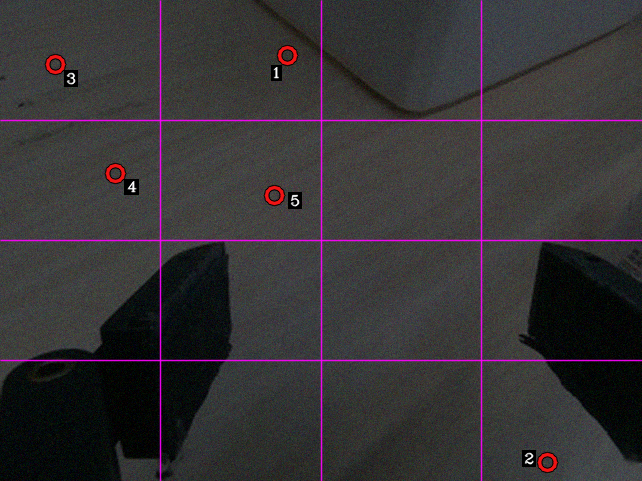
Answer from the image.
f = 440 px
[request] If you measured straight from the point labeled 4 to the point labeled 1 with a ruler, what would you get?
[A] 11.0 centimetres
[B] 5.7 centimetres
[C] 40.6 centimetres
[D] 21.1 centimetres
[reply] [A]
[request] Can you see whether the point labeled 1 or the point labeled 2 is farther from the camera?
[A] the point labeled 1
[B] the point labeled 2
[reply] [A]
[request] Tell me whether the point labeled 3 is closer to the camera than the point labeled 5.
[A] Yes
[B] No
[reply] [B]
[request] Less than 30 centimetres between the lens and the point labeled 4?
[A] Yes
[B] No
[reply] [A]
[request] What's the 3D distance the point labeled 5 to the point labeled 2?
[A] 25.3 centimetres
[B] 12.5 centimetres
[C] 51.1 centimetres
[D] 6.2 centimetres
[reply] [B]
